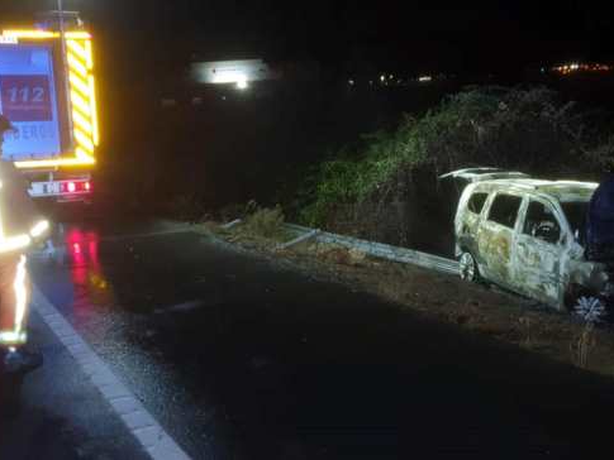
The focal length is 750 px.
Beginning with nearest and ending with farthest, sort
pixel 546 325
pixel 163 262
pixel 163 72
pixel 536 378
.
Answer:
pixel 536 378 < pixel 546 325 < pixel 163 262 < pixel 163 72

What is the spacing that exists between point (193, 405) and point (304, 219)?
9.23 metres

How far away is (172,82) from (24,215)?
3157 cm

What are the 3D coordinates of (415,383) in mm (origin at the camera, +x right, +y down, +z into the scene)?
(774, 1093, 5291)

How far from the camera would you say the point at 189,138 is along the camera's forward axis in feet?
77.7

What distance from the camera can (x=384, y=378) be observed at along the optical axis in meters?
5.41

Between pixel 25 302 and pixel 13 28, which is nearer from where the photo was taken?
pixel 25 302

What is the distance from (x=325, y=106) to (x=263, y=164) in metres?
4.48

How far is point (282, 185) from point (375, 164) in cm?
373

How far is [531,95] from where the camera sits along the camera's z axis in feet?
42.2

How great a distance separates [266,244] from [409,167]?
3.41 metres

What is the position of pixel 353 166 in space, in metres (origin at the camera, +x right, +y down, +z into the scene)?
(0.86, -1.18, 13.71)

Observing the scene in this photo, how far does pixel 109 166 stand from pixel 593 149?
1174 centimetres

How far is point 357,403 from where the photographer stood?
16.2ft

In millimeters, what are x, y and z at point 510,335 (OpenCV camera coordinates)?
(1725, 894, 6291)

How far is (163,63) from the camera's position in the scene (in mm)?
35746

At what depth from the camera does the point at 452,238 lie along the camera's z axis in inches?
521

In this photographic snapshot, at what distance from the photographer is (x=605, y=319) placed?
7171 mm

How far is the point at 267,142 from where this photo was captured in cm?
2264

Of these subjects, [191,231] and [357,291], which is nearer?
[357,291]

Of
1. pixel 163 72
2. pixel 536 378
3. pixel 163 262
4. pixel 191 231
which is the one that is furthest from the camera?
pixel 163 72

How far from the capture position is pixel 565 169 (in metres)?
12.9
